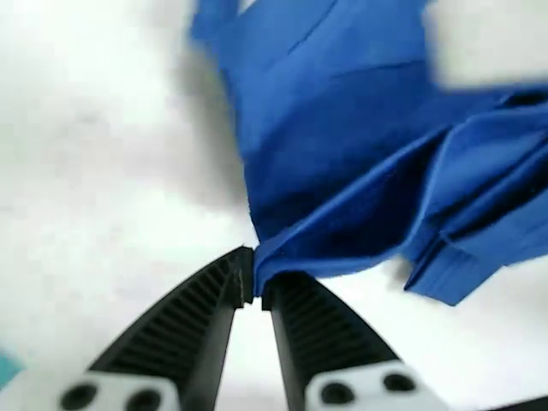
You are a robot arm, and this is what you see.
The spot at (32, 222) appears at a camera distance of 188 mm.
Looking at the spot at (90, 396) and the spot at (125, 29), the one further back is the spot at (125, 29).
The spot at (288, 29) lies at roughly 142 mm from the camera.
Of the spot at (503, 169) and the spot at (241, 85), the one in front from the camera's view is the spot at (241, 85).
